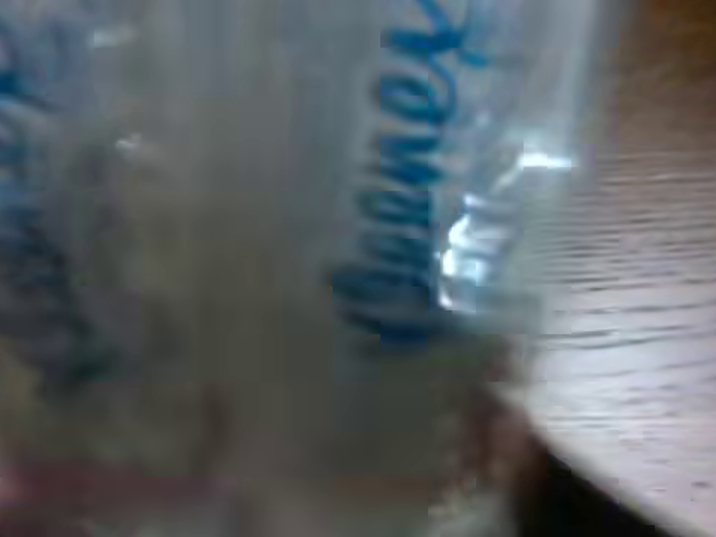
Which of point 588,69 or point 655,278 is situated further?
point 655,278

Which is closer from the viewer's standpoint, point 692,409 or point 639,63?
point 639,63

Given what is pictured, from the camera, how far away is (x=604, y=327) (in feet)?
0.429

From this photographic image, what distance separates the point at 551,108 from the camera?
10.5 centimetres

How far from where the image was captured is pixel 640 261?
125 millimetres

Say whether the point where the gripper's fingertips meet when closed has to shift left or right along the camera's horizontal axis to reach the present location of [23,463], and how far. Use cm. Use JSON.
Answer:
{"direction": "left", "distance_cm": 8.1}

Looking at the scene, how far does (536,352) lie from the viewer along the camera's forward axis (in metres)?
0.133

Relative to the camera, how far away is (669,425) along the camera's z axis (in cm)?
14.7

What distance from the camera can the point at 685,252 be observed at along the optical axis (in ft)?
0.410

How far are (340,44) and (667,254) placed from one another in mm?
95

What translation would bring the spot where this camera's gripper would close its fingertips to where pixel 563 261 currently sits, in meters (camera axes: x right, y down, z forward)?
(0.056, -0.036, 0.028)

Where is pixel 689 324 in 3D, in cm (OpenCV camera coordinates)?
(8.9, 1.5, 13.3)

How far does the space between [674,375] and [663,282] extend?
31 millimetres

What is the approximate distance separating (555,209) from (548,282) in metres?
0.019

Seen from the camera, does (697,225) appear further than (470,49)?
Yes

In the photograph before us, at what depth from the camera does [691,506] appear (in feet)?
0.532

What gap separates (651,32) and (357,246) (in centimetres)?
7.6

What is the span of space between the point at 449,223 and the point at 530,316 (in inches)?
1.43

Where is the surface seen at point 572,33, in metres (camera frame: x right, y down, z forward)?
(0.044, -0.048, 0.100)

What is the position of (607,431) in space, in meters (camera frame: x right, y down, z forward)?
(0.074, 0.048, 0.146)

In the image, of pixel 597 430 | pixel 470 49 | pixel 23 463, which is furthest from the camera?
pixel 597 430

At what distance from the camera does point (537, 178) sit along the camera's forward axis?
0.113m

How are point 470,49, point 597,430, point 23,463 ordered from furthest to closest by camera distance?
point 597,430, point 23,463, point 470,49

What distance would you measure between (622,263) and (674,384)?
4.5 cm

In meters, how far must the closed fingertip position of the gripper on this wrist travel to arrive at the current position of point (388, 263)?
0.042

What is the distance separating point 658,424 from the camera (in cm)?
14.7
